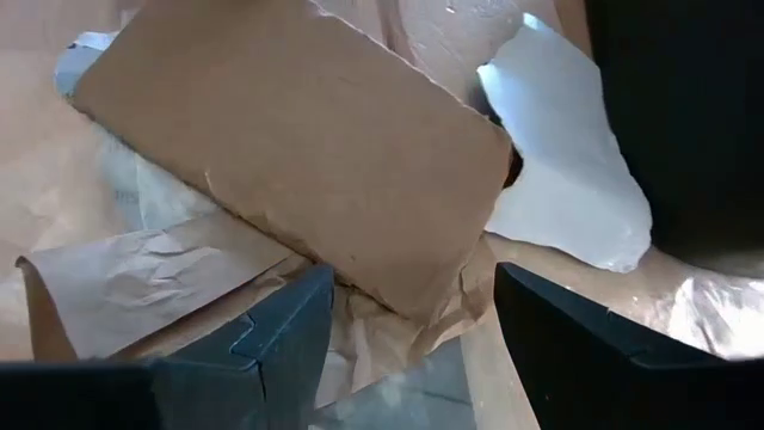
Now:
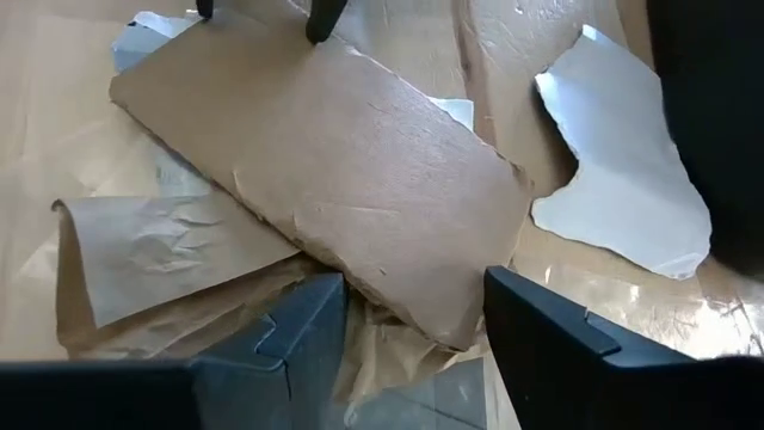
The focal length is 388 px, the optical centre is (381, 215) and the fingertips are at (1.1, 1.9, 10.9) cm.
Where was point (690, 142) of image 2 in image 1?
[629, 135]
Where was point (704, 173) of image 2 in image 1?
[644, 168]
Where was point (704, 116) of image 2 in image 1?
[640, 109]
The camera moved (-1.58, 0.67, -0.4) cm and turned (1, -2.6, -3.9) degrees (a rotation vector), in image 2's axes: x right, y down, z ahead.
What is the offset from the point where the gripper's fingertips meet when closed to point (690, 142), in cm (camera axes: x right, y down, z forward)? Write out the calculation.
Match in image 1: (629, 135)
Lens distortion: small
With the camera's turn undone = (629, 135) rotated by (-1, 2.6, 3.9) degrees = (659, 158)
Parallax in x = 659 - 690 = -31 px
Pixels from centre = 659 - 381 = 278 px
Depth = (focal length * move right - pixels from centre * move ahead) / parallax = (388 * (-1.58) - 278 * (-0.4)) / (-31) = (-613.04 - (-111.2)) / (-31) = -501.84 / (-31) = 16.2 cm
Right of the camera ~ 13.1 cm
Down from the camera ~ -3.1 cm
From the fingertips = (right, down, depth) - fingertips = (13.1, -3.1, 16.2) - (1.1, 1.9, 10.9) = (12.0, -5.0, 5.3) cm
Between the fingers? no
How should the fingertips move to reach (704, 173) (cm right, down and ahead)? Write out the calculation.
Match in image 1: (644, 168)
Lens distortion: small
With the camera's turn undone = (644, 168) rotated by (-1, 2.6, 3.9) degrees = (673, 193)
Parallax in x = 673 - 704 = -31 px
Pixels from centre = 673 - 381 = 292 px
Depth = (focal length * move right - pixels from centre * move ahead) / parallax = (388 * (-1.58) - 292 * (-0.4)) / (-31) = (-613.04 - (-116.8)) / (-31) = -496.24 / (-31) = 16.0 cm
Right of the camera ~ 13.5 cm
Down from the camera ~ -1.7 cm
From the fingertips = (right, down, depth) - fingertips = (13.5, -1.7, 16.0) - (1.1, 1.9, 10.9) = (12.4, -3.6, 5.1) cm
Between the fingers? no
